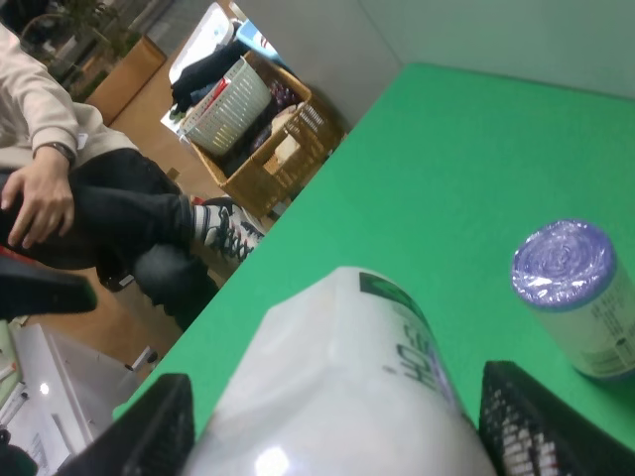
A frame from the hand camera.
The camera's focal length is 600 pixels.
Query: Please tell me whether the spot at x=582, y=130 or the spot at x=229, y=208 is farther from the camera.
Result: The spot at x=229, y=208.
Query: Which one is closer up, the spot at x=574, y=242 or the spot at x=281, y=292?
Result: The spot at x=574, y=242.
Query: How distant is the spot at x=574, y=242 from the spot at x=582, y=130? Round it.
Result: 0.25 m.
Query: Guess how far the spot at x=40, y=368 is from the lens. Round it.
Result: 1.57 m.
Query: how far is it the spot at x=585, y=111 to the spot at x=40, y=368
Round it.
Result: 1.45 m.
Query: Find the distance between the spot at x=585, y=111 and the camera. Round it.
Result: 0.59 m.
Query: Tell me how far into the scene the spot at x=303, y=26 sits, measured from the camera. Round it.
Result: 0.99 m.
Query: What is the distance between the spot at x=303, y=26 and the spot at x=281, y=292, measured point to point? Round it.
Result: 0.49 m.
